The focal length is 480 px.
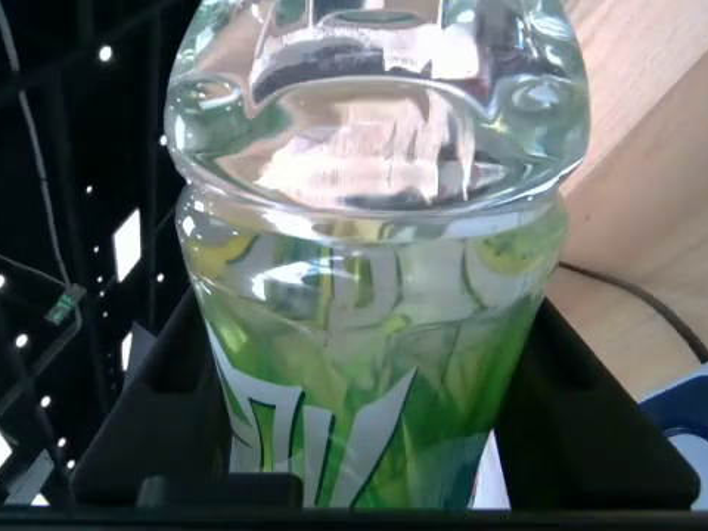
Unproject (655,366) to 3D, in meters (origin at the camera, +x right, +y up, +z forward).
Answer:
(0.165, -0.056, 0.275)

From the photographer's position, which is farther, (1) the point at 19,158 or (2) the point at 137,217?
(2) the point at 137,217

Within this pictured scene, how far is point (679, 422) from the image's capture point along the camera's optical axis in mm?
151

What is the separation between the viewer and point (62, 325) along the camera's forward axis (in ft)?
10.98

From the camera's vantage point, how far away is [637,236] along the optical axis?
34.5cm

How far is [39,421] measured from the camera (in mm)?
3484

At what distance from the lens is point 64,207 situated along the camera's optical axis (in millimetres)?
2974

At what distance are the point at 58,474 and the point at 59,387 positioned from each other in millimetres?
919

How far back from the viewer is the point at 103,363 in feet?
12.91

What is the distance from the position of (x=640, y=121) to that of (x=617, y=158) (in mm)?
33

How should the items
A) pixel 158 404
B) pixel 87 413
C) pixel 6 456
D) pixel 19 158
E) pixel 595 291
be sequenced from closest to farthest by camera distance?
pixel 158 404, pixel 595 291, pixel 19 158, pixel 6 456, pixel 87 413

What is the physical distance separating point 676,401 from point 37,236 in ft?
11.25

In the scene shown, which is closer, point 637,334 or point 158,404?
point 158,404

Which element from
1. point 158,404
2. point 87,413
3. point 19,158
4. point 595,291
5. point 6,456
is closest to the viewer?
point 158,404

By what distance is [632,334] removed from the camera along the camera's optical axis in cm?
30.6

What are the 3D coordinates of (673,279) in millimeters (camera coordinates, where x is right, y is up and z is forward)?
(186, -8, 294)

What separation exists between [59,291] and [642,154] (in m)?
3.63

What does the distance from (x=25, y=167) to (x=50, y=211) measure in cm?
34.6

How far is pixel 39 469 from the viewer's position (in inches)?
145.18

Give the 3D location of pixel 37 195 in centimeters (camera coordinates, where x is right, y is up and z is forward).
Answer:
(-190.4, 42.2, 276.7)

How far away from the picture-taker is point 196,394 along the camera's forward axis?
0.08m

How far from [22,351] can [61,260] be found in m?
0.68

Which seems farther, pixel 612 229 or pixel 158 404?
pixel 612 229
